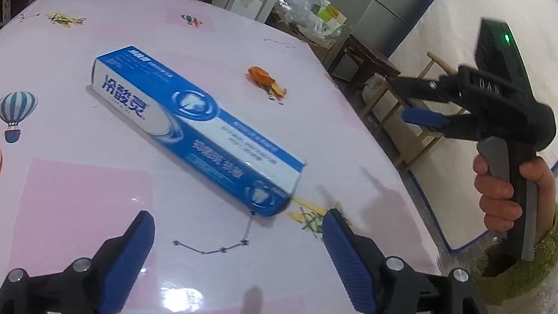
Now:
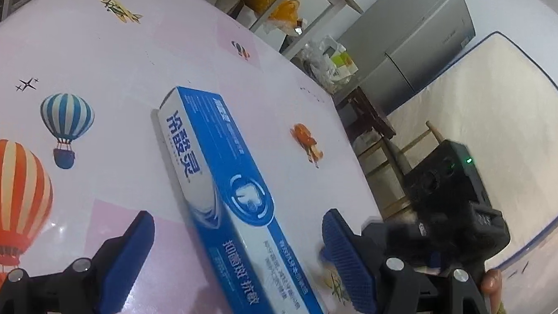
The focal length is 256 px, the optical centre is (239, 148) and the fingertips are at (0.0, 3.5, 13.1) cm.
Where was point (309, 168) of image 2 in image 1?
[272, 105]
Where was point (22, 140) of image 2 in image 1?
out of view
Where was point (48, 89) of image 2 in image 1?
[2, 93]
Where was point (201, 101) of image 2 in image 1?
[121, 58]
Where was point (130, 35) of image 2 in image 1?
[73, 36]
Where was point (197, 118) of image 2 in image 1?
[124, 70]
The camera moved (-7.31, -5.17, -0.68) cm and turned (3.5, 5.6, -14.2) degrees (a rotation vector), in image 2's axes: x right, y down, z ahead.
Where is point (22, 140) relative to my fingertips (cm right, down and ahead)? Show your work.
Match in image 1: out of view, so can't triangulate
Depth ≈ 11.3 cm
Right of the camera ≈ -13.1 cm
Down from the camera ≈ -0.5 cm
Offset = (right, down, depth) − fingertips = (-13.1, -0.5, 11.3) − (0.0, 3.5, 13.1) = (-13.1, -4.0, -1.8) cm
Between the fingers? no
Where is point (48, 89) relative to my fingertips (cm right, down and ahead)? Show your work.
Match in image 1: (2, 93)
Lens distortion: too large to triangulate
Depth ≈ 14.3 cm
Right of the camera ≈ -13.8 cm
Down from the camera ≈ -4.3 cm
Offset = (right, down, depth) − fingertips = (-13.8, -4.3, 14.3) − (0.0, 3.5, 13.1) = (-13.8, -7.8, 1.2) cm
Between the fingers? no
